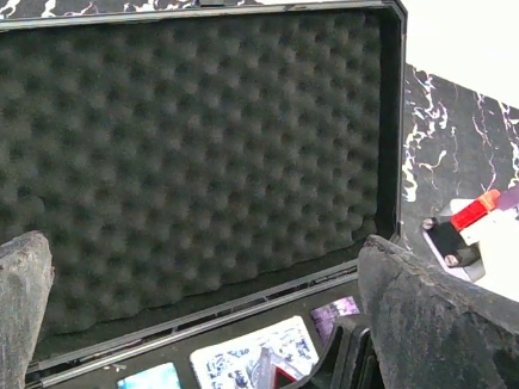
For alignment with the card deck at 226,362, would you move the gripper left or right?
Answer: right
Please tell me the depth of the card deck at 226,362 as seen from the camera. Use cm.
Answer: 35.3
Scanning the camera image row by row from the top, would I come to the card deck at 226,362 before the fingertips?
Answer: no
